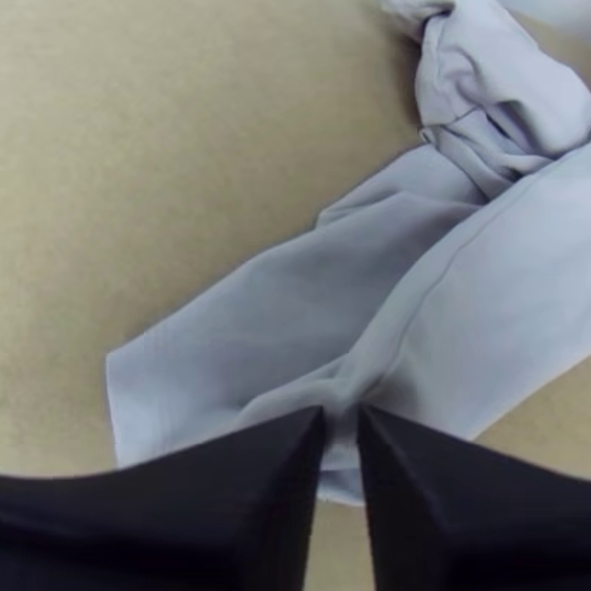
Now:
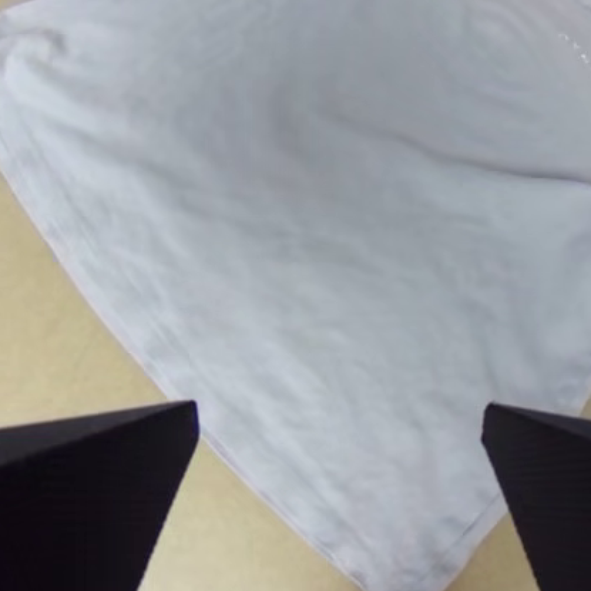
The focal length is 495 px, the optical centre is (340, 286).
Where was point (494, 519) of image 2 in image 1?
out of view
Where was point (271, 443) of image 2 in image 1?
out of view
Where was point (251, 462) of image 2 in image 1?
out of view
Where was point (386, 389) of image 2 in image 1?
out of view
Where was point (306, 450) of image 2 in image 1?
out of view
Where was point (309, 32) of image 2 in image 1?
[205, 177]
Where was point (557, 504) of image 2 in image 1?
on the gripper
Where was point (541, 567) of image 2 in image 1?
on the gripper
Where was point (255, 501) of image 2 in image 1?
out of view
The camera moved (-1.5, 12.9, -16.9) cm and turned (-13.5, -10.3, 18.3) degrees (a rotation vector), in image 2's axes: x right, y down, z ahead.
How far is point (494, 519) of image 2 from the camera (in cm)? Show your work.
Same point in image 1: out of view, so can't triangulate
Depth ≈ 26.5 cm
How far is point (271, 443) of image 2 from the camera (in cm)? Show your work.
Same point in image 1: out of view, so can't triangulate
Depth ≈ 25.7 cm
